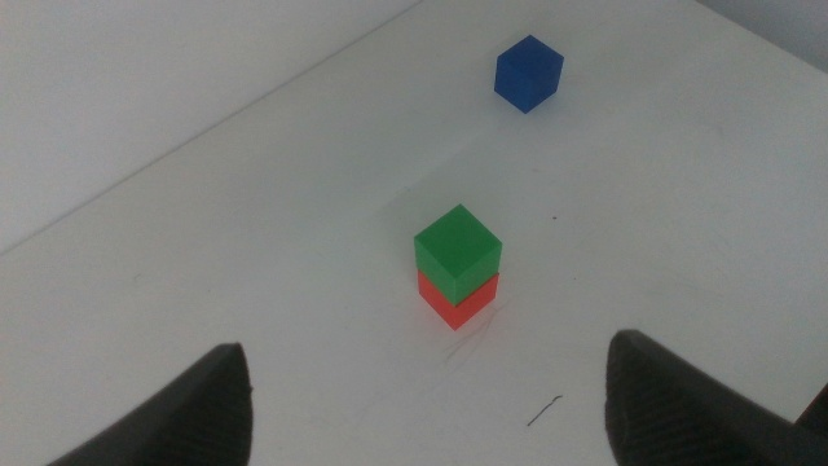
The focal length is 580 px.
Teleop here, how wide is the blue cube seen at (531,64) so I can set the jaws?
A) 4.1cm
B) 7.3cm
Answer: B
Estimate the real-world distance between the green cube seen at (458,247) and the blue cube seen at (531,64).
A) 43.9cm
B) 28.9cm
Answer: B
